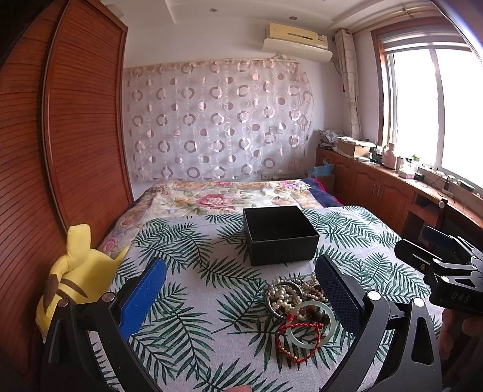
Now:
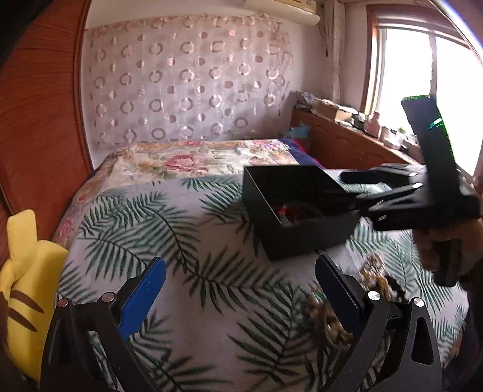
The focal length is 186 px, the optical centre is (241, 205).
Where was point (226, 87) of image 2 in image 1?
[253, 130]
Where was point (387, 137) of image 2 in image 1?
[401, 168]
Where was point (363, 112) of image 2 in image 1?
[380, 144]
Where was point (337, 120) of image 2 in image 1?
[355, 156]
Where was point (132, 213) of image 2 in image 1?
[172, 235]
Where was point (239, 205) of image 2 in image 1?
[241, 233]
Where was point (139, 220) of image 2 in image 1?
[176, 239]
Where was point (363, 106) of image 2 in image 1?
[380, 139]
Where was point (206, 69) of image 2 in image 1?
[234, 113]
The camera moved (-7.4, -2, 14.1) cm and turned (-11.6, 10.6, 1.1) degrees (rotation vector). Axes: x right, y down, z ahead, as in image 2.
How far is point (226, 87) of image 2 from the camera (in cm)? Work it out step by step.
In image 1: (253, 130)
Lens distortion: too large to triangulate
Depth ≈ 169.0 cm
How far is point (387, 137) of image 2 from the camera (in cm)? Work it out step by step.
In image 1: (401, 168)
Lens distortion: too large to triangulate
Depth ≈ 109.4 cm
